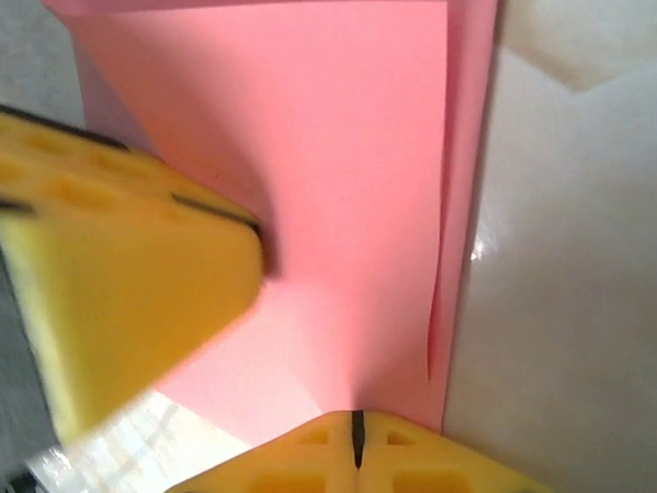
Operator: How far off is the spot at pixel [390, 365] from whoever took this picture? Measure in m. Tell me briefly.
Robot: In camera coordinates, the spot at pixel [390, 365] has a depth of 0.083 meters.
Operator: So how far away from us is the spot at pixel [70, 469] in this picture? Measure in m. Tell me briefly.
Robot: From where the picture was taken, the spot at pixel [70, 469] is about 0.226 meters away.
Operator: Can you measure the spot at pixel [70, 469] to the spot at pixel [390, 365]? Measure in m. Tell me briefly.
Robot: Straight-line distance, the spot at pixel [70, 469] to the spot at pixel [390, 365]: 0.206 meters.
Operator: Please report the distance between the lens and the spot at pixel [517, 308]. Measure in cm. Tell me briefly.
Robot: The range from the camera to the spot at pixel [517, 308] is 6.6 centimeters.
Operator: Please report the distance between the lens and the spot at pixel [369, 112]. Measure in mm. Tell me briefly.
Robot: In camera coordinates, the spot at pixel [369, 112] has a depth of 69 millimeters.
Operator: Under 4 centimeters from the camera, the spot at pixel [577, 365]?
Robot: no
